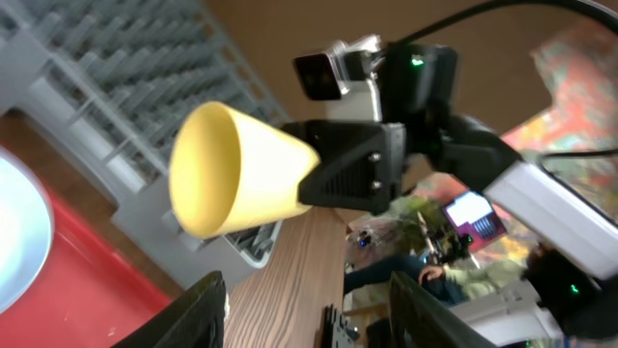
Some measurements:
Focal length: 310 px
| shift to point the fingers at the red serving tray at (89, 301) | Left 21.6cm and down 17.3cm |
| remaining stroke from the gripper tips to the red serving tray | 14.8cm |
